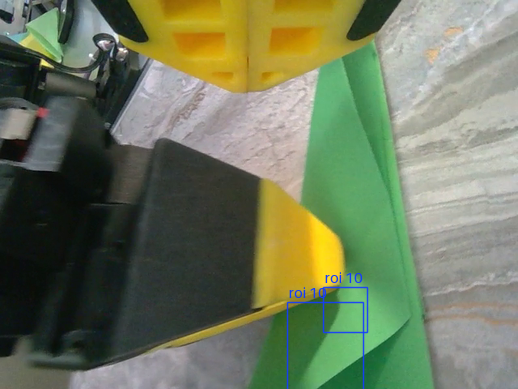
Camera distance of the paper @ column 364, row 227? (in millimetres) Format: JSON {"estimate_mm": 109}
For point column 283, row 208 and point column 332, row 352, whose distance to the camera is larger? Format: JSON {"estimate": "point column 332, row 352"}
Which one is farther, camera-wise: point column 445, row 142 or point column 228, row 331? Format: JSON {"estimate": "point column 228, row 331"}
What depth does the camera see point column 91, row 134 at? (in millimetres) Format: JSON {"estimate_mm": 89}
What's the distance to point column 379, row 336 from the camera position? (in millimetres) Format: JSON {"estimate_mm": 99}
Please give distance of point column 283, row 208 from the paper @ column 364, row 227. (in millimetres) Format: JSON {"estimate_mm": 36}
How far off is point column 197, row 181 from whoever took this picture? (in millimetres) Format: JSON {"estimate_mm": 88}
